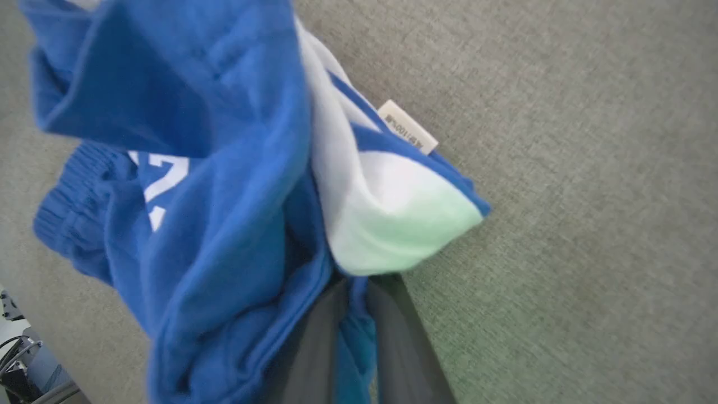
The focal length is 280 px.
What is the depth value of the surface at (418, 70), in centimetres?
Maybe 13.5cm.
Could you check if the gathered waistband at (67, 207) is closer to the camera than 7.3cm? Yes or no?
no
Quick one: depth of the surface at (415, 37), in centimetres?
Somewhere near 13.8cm.
